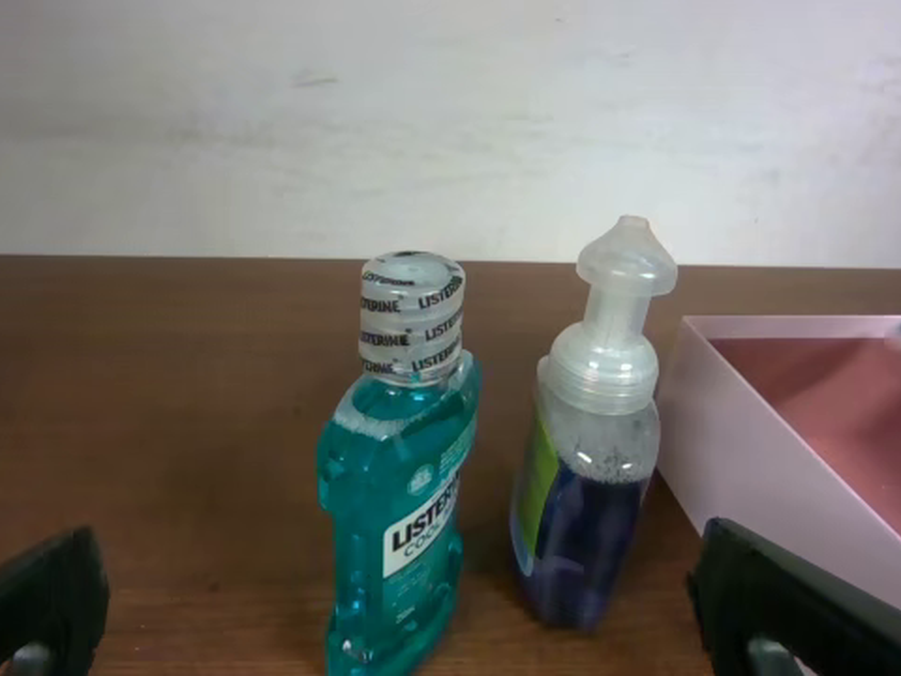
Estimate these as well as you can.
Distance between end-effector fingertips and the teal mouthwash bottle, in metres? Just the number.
0.086
